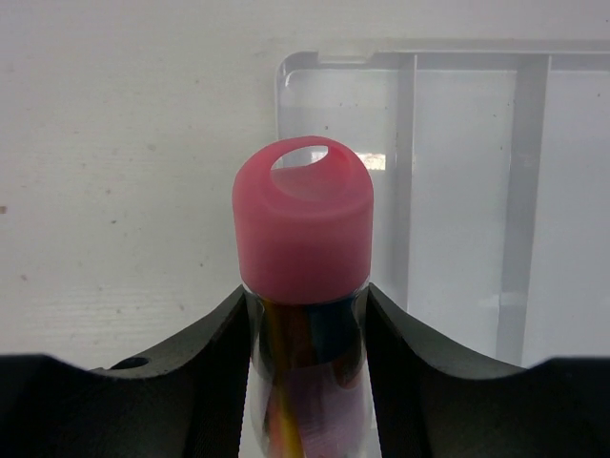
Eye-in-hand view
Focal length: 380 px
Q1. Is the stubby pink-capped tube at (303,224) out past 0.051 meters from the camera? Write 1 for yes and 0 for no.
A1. 1

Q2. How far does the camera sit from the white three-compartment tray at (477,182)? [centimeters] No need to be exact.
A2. About 25 centimeters.

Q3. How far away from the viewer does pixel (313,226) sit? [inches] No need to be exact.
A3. It's 4 inches away.

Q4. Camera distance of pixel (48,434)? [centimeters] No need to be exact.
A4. Roughly 4 centimeters.

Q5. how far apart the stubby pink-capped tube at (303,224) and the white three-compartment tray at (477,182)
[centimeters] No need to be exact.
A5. That's roughly 18 centimeters.

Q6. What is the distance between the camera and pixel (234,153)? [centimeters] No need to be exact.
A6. About 24 centimeters.

